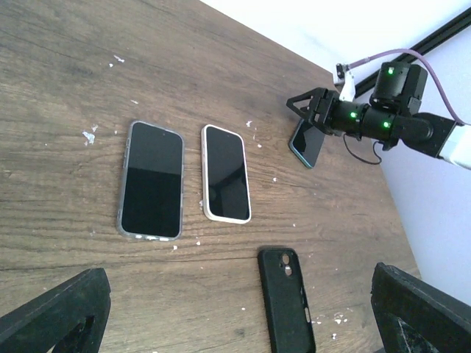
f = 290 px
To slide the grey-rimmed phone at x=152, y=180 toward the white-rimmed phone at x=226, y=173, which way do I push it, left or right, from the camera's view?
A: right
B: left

A

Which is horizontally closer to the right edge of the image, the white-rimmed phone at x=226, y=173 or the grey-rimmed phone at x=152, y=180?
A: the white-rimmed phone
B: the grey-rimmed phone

A

